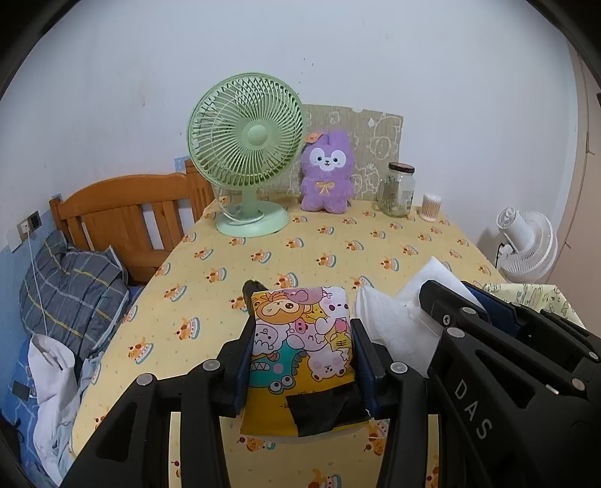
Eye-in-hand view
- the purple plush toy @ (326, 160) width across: 12.7 centimetres
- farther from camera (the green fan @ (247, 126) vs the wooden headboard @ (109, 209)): The wooden headboard
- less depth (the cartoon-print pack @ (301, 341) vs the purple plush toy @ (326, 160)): The cartoon-print pack
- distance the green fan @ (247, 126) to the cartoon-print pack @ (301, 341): 34.7 centimetres
